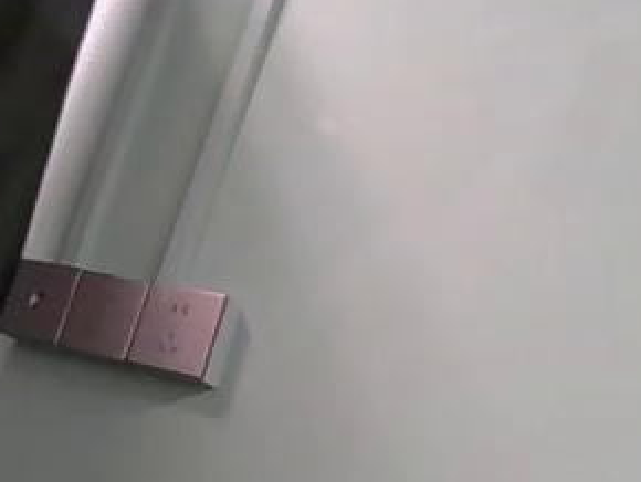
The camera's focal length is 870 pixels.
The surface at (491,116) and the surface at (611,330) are 8.9 inches apart.
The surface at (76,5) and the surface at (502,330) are 23.8 inches apart.
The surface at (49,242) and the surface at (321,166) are 12.3 inches apart.
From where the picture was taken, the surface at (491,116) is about 33.0 inches away.
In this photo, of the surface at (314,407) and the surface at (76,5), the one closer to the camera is the surface at (314,407).
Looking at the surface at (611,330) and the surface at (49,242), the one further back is the surface at (49,242).
